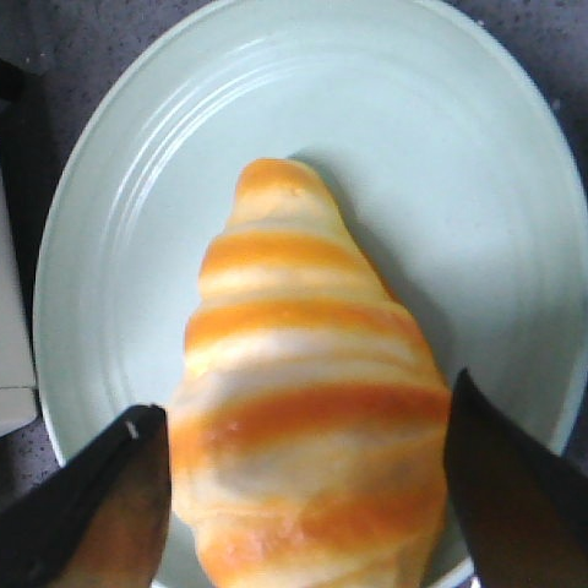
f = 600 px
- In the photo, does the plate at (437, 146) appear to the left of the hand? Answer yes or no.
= no
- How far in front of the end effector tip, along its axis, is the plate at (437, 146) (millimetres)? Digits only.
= 84
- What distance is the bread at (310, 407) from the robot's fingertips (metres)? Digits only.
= 0.015
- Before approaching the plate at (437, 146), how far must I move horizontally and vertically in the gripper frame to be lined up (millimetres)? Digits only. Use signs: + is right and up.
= (40, 45)
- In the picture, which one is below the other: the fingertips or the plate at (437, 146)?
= the fingertips
